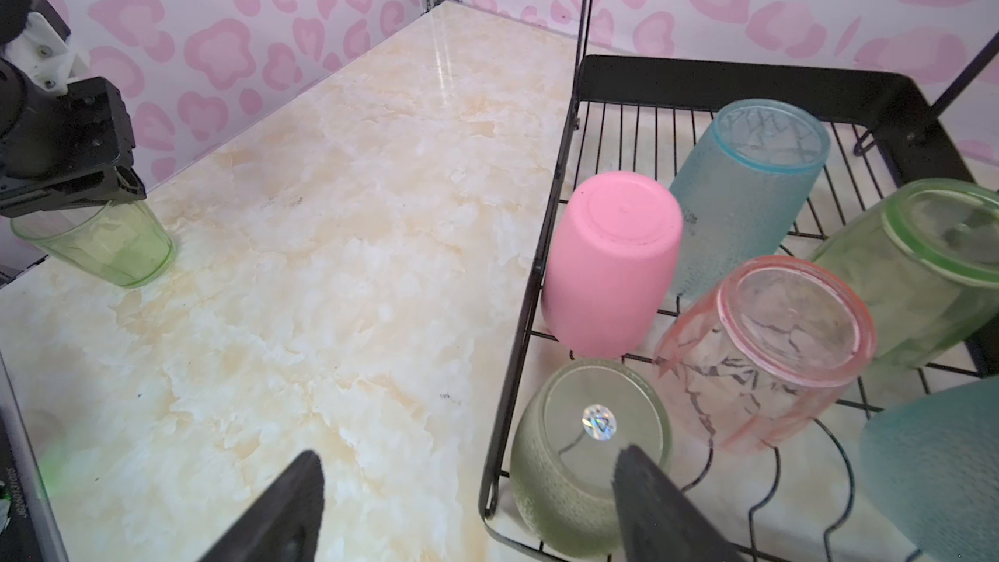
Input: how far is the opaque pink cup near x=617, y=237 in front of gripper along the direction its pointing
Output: ~12.3 centimeters
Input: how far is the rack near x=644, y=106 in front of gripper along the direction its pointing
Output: ~38.3 centimeters
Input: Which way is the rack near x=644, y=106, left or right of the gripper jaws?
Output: right
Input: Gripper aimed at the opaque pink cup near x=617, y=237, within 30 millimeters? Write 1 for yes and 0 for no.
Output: 0
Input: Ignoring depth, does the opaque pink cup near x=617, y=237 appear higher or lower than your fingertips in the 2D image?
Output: higher
